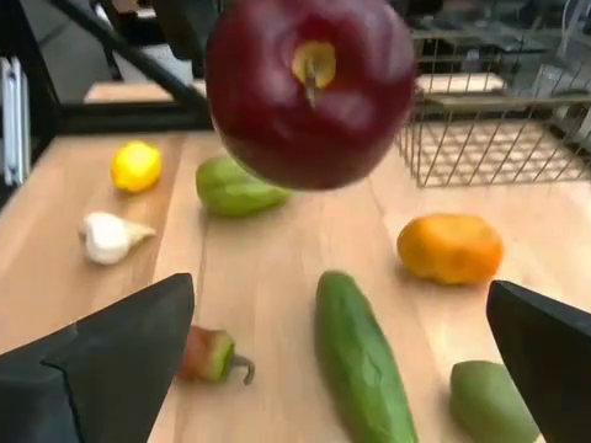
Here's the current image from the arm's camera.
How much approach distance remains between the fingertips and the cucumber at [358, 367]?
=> 4.7 inches
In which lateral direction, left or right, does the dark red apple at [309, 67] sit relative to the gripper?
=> Left
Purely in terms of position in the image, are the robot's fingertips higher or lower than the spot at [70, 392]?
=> Higher
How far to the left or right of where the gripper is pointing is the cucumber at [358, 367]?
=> Right 0.9 inches
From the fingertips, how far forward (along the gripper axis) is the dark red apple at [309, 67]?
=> 1.1 inches
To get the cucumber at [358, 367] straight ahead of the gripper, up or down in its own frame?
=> Down
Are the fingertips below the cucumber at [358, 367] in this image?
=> No
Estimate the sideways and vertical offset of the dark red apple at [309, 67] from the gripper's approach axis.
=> Left 0.4 inches / up 2.3 inches
